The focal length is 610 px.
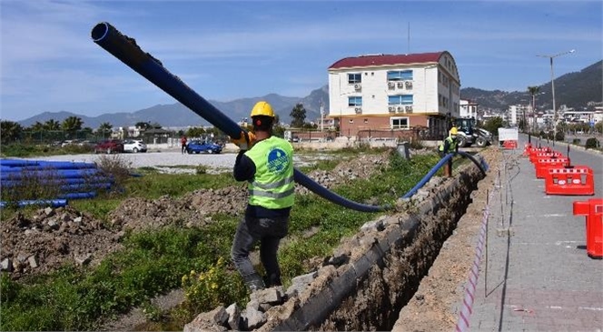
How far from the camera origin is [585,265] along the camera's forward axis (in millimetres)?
8359

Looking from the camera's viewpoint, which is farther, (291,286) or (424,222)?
(424,222)

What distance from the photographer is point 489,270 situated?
26.8 ft

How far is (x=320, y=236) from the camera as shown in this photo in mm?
10062

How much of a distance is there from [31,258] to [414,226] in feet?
17.6

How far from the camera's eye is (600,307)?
6449 mm

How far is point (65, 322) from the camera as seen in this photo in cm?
612

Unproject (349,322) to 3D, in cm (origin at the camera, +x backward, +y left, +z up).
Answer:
(-546, -43, -141)

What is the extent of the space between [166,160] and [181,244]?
2989 centimetres

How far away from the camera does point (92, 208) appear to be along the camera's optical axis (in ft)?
42.7

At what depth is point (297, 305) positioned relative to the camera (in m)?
4.59

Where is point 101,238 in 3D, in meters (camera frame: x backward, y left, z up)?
(-9.45, 3.13, -1.13)

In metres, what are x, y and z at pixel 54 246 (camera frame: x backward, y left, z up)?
(-8.53, 3.49, -1.14)

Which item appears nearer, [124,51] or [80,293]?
[124,51]

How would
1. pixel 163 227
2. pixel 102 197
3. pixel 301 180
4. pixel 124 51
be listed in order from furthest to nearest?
1. pixel 102 197
2. pixel 163 227
3. pixel 301 180
4. pixel 124 51

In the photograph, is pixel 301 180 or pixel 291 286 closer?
pixel 291 286

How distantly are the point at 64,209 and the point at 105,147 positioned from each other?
138 ft

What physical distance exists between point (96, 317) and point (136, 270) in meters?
1.17

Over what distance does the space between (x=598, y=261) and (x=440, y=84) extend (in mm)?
55467

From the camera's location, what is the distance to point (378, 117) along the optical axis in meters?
60.4

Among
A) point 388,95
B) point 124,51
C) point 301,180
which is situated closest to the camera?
point 124,51

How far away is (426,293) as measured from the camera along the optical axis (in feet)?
24.4

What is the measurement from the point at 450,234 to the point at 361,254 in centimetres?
576
